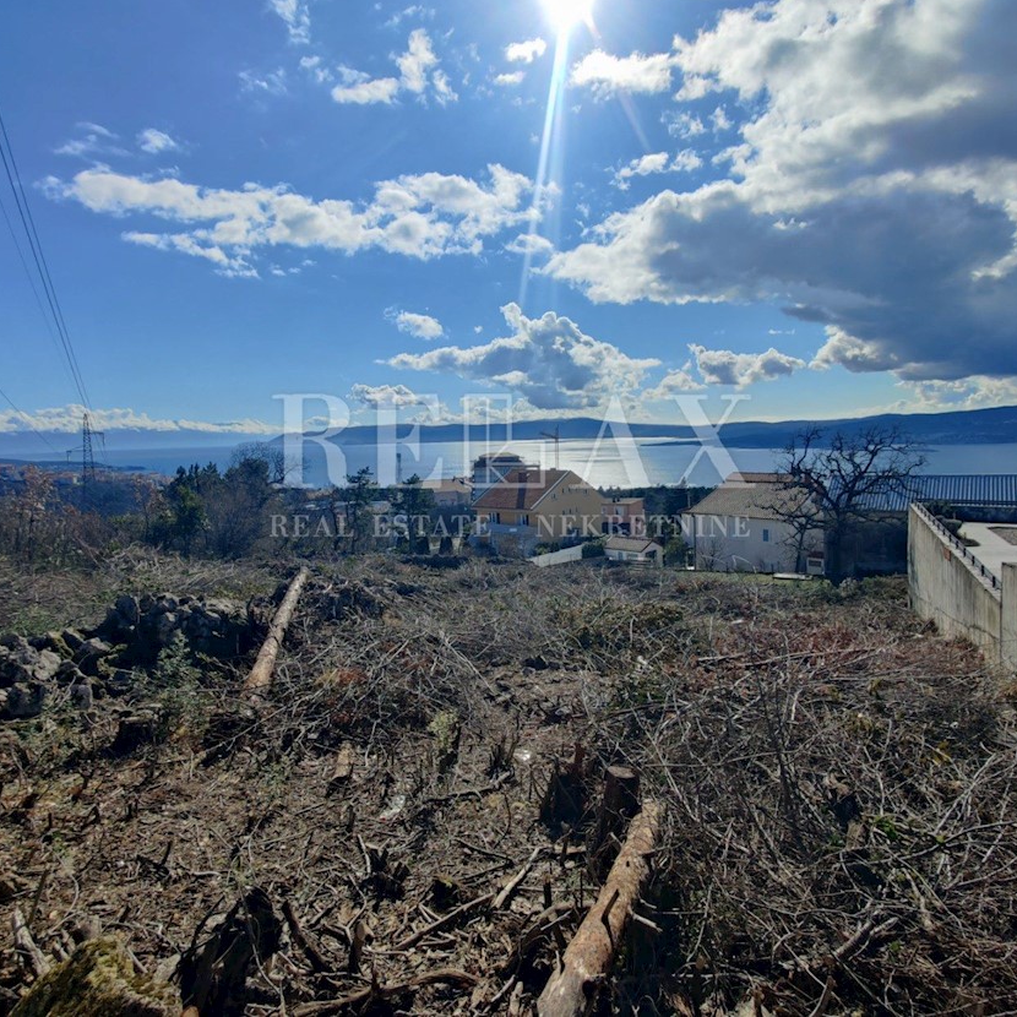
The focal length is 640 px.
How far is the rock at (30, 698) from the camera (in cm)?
487.5
